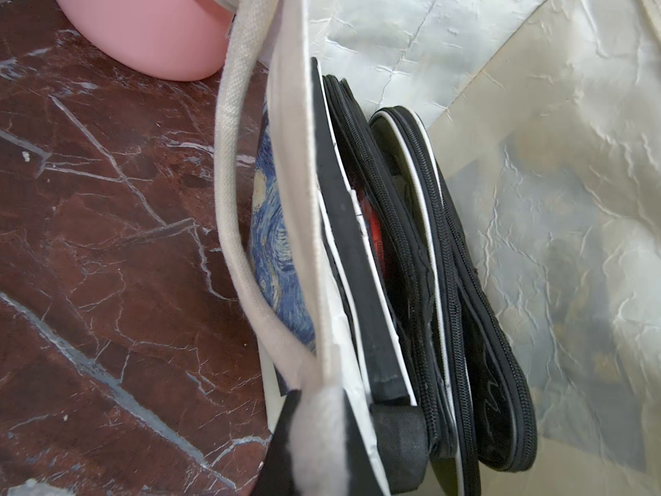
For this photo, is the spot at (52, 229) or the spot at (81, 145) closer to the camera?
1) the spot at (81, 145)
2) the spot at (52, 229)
2) the spot at (52, 229)
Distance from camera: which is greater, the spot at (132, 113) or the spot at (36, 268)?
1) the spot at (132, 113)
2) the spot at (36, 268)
1) the spot at (132, 113)
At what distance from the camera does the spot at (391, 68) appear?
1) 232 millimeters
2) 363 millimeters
1) 232 millimeters
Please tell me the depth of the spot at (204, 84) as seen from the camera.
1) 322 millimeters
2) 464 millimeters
1) 322 millimeters
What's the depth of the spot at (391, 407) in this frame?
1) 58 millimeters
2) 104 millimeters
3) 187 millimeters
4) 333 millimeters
2) 104 millimeters
